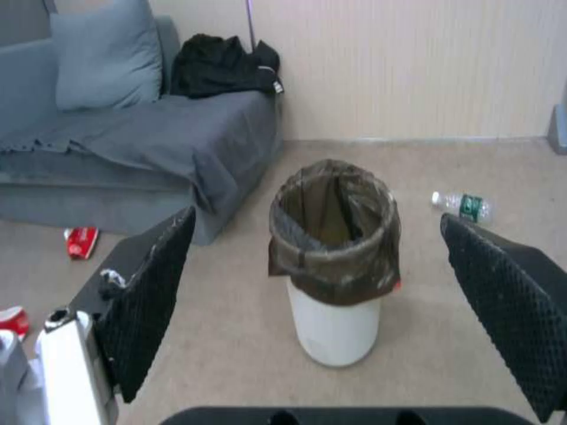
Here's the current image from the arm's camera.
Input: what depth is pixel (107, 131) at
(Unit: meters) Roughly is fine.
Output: The depth is 1.09 m.
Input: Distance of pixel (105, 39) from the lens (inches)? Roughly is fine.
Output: That's 53 in.
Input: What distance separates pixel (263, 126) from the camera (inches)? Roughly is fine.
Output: 49 in or so.
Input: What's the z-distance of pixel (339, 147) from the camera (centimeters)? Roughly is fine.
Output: Looks like 144 cm.
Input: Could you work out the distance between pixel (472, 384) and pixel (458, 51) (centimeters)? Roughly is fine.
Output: Best guess: 107 cm.
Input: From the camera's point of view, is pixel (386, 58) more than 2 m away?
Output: No.
